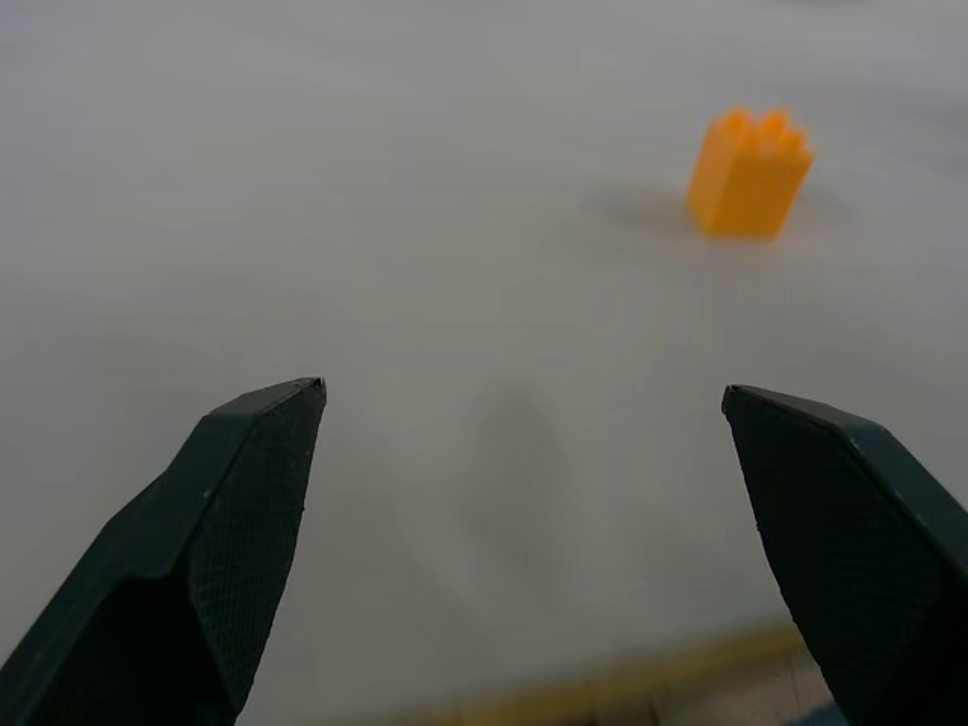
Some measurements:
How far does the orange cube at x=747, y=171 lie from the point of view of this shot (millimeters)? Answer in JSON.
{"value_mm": 222}
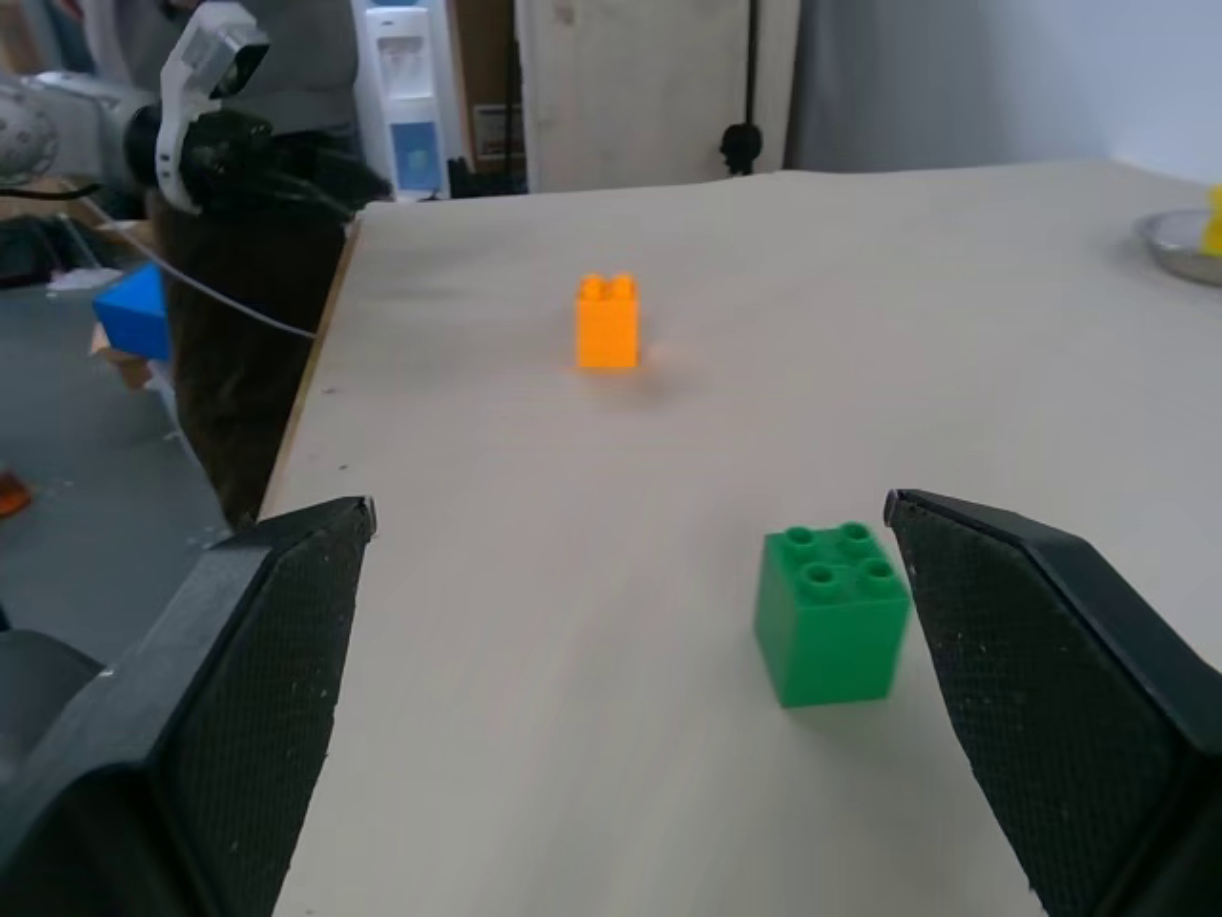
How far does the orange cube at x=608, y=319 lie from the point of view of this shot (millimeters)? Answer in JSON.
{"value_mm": 380}
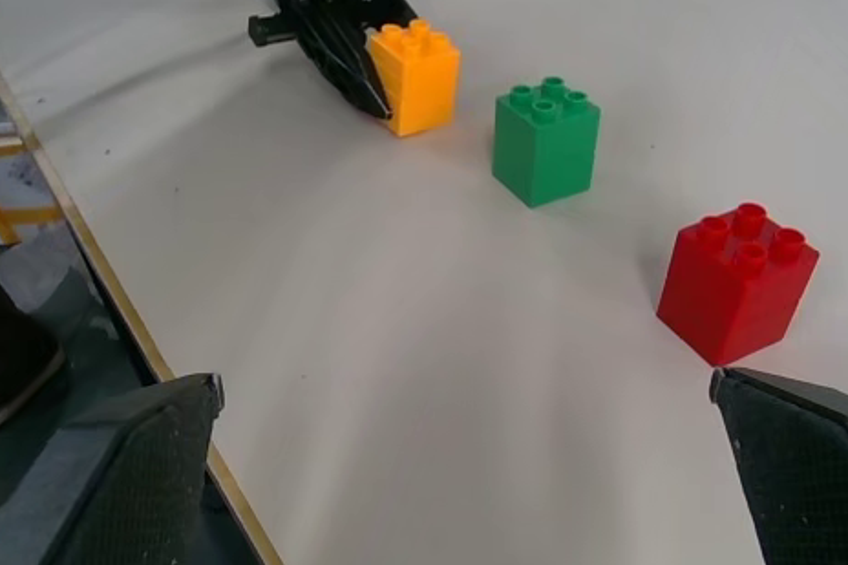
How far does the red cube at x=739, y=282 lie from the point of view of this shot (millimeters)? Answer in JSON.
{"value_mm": 218}
